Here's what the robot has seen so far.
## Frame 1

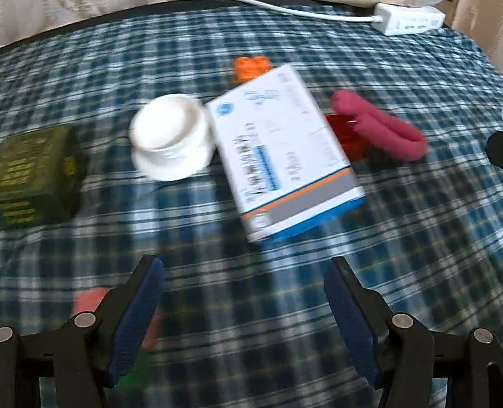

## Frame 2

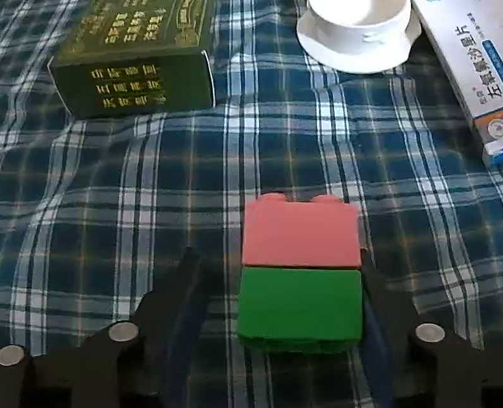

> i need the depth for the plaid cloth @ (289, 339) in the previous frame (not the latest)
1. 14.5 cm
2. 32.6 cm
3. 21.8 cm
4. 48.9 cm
1. 14.5 cm
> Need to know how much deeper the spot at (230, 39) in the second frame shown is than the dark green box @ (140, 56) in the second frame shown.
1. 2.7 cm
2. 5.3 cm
2. 5.3 cm
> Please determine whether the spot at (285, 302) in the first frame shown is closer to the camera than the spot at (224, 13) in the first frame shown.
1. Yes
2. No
1. Yes
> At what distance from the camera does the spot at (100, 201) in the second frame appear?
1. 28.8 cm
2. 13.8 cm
2. 13.8 cm
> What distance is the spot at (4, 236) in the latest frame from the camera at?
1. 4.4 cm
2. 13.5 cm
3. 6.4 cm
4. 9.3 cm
2. 13.5 cm
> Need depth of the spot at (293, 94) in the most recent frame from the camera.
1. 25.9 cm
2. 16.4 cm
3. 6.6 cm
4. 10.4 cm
2. 16.4 cm
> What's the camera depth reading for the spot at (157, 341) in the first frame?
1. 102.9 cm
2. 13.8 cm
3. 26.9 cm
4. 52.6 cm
2. 13.8 cm
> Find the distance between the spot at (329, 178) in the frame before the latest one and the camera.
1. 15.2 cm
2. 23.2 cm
1. 15.2 cm
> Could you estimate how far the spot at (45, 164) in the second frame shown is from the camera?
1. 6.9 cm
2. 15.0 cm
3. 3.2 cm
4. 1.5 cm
2. 15.0 cm
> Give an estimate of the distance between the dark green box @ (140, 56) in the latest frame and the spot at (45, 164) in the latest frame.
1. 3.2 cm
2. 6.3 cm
2. 6.3 cm
